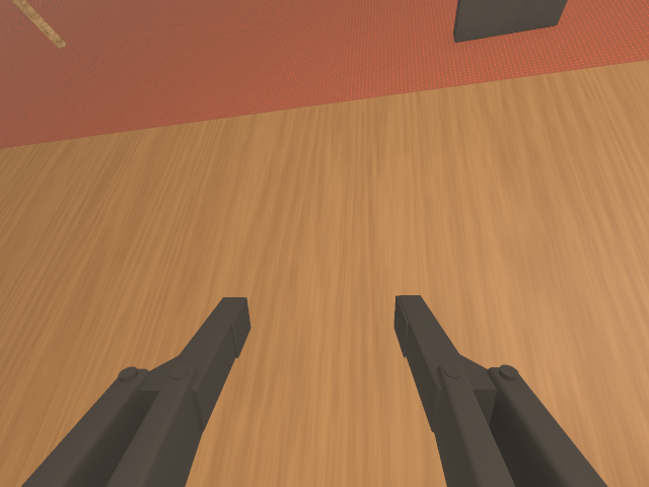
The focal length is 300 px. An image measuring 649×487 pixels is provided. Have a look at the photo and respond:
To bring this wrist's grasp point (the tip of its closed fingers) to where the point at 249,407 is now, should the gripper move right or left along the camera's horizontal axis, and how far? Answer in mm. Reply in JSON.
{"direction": "left", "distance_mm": 33}

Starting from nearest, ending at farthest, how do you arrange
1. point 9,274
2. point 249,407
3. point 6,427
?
point 249,407, point 6,427, point 9,274

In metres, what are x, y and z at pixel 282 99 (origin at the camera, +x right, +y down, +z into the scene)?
(-0.181, -0.618, 1.284)

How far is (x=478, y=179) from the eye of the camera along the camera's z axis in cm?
16.5

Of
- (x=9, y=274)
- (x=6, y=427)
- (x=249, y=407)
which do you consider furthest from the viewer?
(x=9, y=274)

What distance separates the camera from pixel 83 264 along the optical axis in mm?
203

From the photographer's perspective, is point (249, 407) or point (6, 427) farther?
point (6, 427)

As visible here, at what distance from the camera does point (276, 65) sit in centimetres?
141.0

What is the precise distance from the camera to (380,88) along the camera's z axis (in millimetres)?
1176

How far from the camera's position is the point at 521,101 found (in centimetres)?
18.1

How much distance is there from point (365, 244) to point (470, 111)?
0.364ft

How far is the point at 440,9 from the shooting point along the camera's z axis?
4.319 feet

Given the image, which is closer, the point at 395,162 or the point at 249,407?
the point at 249,407

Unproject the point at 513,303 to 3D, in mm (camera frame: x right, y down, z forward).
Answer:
(84, 27, 133)

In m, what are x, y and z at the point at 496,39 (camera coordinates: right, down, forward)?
(0.666, -0.791, 1.155)

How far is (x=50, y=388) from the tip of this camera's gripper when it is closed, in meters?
0.164

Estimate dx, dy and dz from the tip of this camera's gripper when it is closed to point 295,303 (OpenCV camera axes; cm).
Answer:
(-1.4, 0.2, 2.6)

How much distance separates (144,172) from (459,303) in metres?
0.239

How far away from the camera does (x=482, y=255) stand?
0.478ft

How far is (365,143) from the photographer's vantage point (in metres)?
0.195

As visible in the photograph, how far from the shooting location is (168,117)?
142.0 cm

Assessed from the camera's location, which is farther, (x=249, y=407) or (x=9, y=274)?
(x=9, y=274)

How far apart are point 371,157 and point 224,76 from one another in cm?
158.0

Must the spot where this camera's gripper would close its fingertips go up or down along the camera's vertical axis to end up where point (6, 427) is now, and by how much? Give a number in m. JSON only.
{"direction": "down", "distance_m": 0.070}

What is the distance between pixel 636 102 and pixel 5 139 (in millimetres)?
2545

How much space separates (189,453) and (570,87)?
25.5 centimetres

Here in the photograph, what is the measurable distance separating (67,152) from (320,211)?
0.256 m
